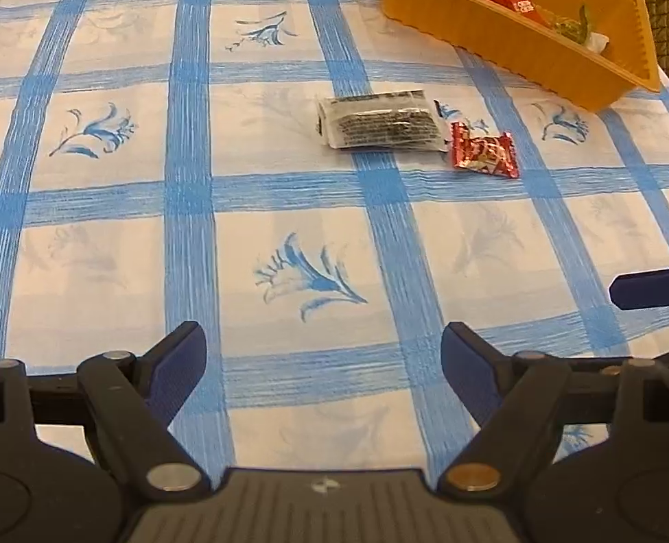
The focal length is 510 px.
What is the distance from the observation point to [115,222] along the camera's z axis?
27.5 centimetres

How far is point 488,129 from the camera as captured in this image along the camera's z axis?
36.2 cm

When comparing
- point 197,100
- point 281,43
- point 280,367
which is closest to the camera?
point 280,367

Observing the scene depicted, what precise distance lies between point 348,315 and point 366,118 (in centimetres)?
12.9

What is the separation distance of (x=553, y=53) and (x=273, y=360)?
321 millimetres

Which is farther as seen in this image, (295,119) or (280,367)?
(295,119)

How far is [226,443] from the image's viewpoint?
0.749 ft

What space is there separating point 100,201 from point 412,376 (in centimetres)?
20.2

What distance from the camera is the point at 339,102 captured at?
0.32m

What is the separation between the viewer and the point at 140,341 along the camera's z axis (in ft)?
0.80

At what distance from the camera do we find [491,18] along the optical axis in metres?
0.36

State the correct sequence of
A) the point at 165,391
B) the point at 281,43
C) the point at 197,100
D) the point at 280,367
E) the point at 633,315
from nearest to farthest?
the point at 165,391 < the point at 280,367 < the point at 633,315 < the point at 197,100 < the point at 281,43

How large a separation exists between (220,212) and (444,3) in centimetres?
25.5

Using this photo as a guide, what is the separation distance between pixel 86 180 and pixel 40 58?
0.14 meters

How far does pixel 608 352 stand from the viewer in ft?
0.94

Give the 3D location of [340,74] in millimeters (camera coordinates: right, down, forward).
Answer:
(5, -147, 365)

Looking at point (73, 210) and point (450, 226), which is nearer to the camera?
point (73, 210)

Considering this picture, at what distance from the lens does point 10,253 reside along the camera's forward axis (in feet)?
0.83

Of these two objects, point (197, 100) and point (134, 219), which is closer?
point (134, 219)

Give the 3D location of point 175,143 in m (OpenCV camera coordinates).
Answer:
(-0.102, -0.080, 0.309)

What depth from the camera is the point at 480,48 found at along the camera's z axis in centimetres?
39.9

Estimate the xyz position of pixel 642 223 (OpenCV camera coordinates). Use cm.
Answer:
(23.8, -3.0, 34.4)

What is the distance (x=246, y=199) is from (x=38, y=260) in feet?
0.42
